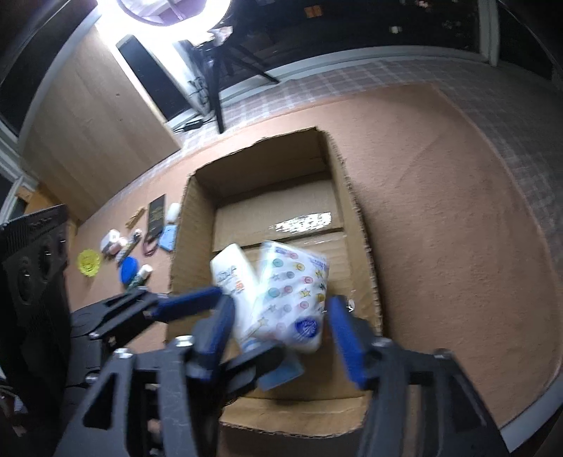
Input: Measure how far point <238, 380> and point <236, 238> are from each other. Report lengths in centimeters.
Output: I get 18.3 cm.
Input: what is distance between point <137, 328> and point <340, 332>
Report lengths in centimeters.
Output: Close to 12.9 cm.
Input: Camera-to-point <144, 236> range in centimeters?
Output: It's roughly 33.7 cm from the lens.
Input: I want to know how far point <288, 371> is from the camera. Report lengths in centimeters.
Output: 14.4 cm from the camera.
Input: If you measured straight from point <288, 371> to point <144, 236> with a ruler, what would you get in centimeters?
Output: Somewhere around 33.8 cm.
Input: is point <238, 380> closer than 20 cm to the camera
Return a boolean.
Output: true
Input: How far away from the viewer does point <137, 328> sit in centimeters?
Output: Point <137, 328> sits about 11.5 cm away.
Input: Say the depth of point <384, 152>. Report lengths in centimeters.
Output: Looks like 23.2 cm.
